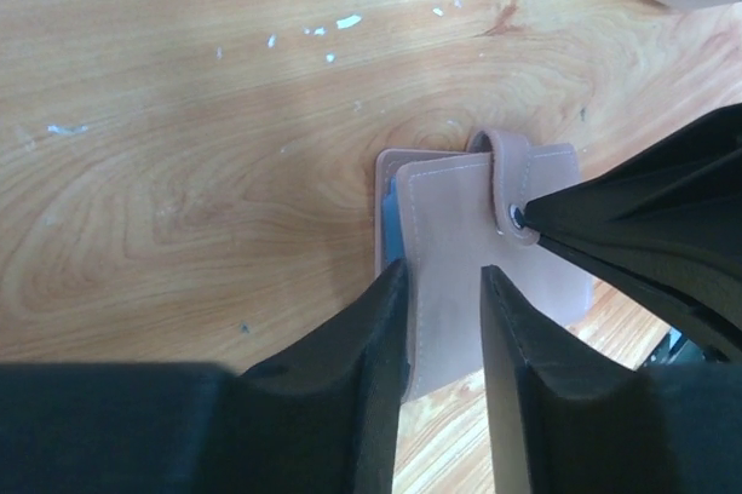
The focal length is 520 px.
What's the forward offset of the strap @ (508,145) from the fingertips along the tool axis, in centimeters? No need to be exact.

5 centimeters

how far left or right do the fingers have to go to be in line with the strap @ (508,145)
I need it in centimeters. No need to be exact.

2 centimeters to the right

